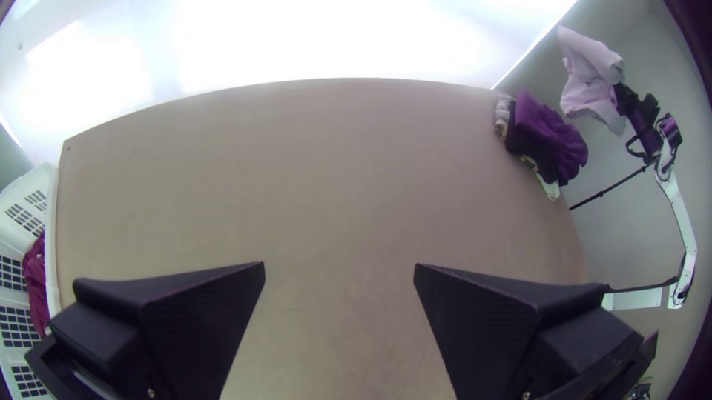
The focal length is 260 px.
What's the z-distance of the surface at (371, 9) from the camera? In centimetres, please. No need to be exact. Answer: ~49 centimetres
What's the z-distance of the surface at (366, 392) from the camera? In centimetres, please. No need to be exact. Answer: ~26 centimetres
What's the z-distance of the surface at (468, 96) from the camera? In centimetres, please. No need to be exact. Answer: ~57 centimetres
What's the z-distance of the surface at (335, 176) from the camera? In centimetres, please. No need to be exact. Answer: ~37 centimetres
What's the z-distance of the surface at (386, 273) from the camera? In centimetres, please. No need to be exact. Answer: ~33 centimetres
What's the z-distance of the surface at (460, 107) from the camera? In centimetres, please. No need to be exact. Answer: ~54 centimetres
